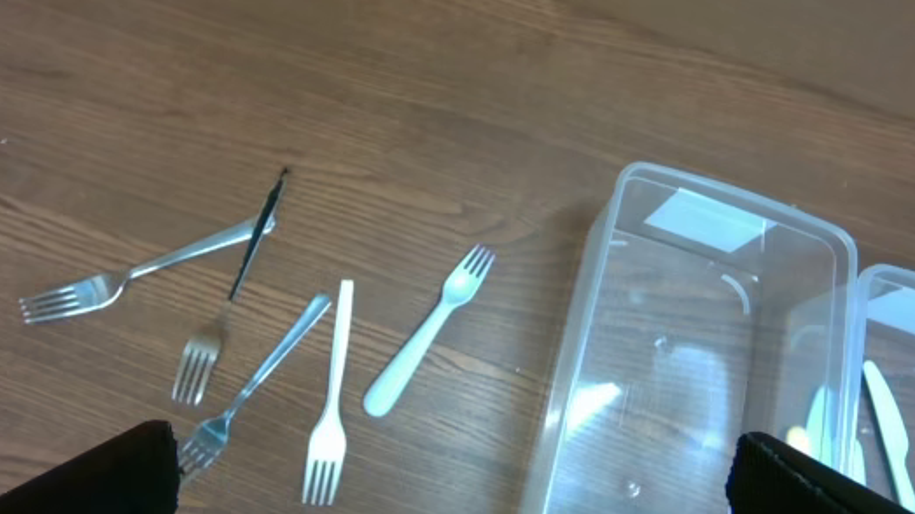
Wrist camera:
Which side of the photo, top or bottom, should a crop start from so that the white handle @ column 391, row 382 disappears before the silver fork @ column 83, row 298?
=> bottom
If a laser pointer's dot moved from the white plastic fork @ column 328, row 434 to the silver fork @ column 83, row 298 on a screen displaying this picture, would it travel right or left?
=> left
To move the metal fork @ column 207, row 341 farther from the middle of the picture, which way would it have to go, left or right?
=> left
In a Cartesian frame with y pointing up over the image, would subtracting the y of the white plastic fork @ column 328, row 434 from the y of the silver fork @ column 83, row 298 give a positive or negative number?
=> positive
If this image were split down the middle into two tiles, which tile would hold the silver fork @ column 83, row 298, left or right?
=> left
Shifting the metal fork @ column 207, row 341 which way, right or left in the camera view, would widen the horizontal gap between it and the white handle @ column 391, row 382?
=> left
